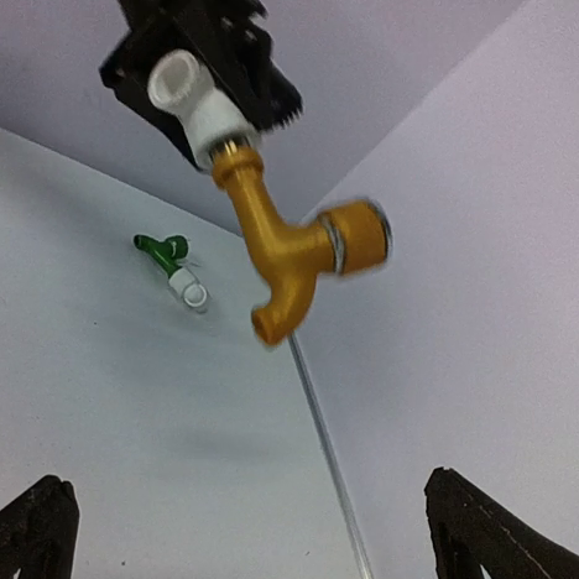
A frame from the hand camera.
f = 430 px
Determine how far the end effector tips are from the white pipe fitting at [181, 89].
Approximately 19.1 cm
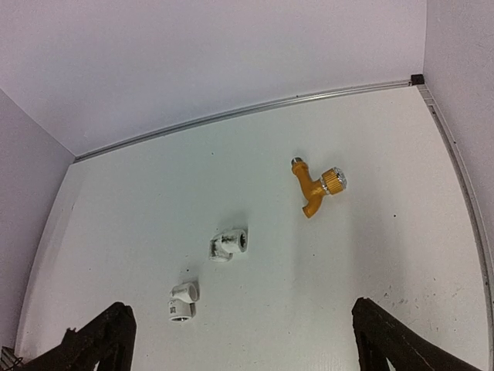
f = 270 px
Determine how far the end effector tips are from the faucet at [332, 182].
Approximately 33.2 cm
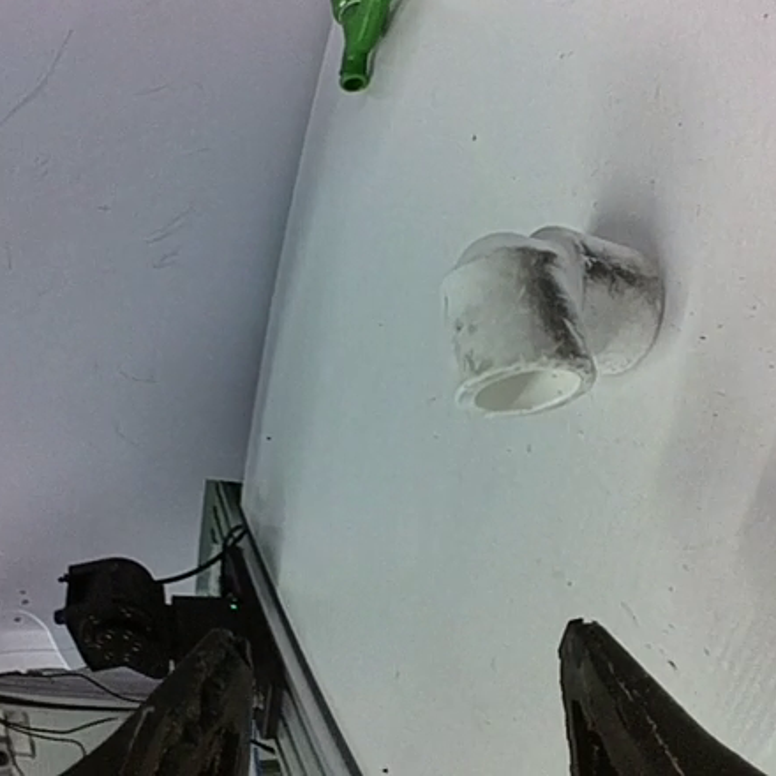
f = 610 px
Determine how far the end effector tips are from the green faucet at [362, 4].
Approximately 38.3 cm
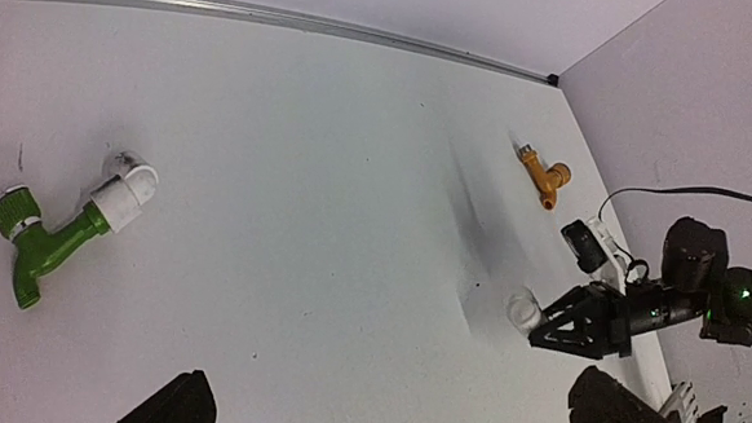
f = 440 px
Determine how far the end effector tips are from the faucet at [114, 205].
Approximately 28.0 cm
